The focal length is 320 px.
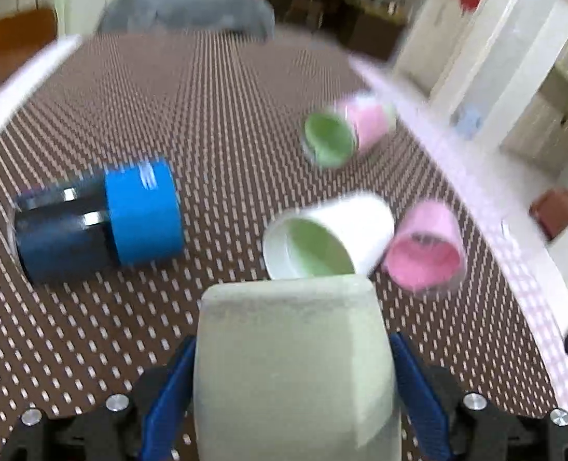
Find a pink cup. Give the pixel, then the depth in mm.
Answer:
(426, 250), 227 mm

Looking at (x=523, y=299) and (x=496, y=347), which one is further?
(x=523, y=299)

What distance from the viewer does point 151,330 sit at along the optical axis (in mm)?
176

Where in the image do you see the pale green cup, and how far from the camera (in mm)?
(294, 427), 80 mm

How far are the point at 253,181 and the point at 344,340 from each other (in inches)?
8.40

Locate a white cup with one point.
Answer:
[333, 238]

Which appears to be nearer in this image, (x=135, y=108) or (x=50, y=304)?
(x=50, y=304)

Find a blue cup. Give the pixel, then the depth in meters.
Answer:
(104, 219), 0.147 meters

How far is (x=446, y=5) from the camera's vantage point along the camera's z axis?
2761 millimetres

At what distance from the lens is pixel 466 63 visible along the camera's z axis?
2478mm

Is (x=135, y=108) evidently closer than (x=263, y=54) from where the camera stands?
Yes

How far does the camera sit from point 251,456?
0.256 ft

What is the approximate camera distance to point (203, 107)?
13.94 inches

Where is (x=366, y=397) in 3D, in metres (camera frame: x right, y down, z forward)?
(0.025, 0.050, 0.085)

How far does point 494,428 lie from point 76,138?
1.228 ft

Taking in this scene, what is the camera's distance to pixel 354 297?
0.338 ft

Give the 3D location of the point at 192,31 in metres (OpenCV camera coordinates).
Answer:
(-0.245, -0.538, 0.708)

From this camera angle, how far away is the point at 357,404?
0.083 m

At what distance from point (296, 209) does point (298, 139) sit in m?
0.116

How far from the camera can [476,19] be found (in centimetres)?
222.1

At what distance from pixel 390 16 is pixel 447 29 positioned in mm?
701
